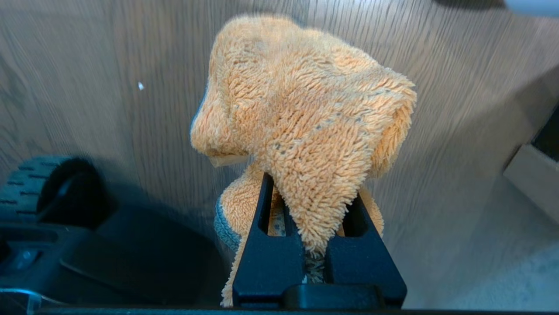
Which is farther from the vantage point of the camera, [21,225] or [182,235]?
[182,235]

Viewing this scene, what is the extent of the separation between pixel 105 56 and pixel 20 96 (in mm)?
152

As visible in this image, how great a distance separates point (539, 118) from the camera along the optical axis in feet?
1.37

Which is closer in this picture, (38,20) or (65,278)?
(65,278)

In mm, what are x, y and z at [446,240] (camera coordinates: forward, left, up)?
(557, -338, -165)

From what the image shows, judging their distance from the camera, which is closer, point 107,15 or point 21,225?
point 21,225

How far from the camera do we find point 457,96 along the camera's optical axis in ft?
1.31

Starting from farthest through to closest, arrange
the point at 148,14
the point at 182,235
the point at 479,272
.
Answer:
the point at 479,272 > the point at 182,235 > the point at 148,14

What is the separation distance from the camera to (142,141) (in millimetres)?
437

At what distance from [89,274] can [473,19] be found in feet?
1.74

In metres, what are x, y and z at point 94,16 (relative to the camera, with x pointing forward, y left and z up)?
(0.345, 0.229, 0.177)

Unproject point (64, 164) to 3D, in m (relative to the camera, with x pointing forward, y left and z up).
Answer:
(0.394, 0.303, -0.007)

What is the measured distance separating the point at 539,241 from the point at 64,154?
0.91 metres

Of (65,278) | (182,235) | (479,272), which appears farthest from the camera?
(479,272)

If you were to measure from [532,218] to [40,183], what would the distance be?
818 mm

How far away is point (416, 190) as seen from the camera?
1.604ft

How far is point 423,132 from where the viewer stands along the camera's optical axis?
1.410ft

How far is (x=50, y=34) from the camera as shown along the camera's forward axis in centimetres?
35.7

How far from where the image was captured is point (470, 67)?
1.240 feet

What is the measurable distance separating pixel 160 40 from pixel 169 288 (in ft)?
1.04

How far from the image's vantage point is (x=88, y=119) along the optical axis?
418 mm

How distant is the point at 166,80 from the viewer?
0.39 metres

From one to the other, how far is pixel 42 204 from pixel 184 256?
196 mm
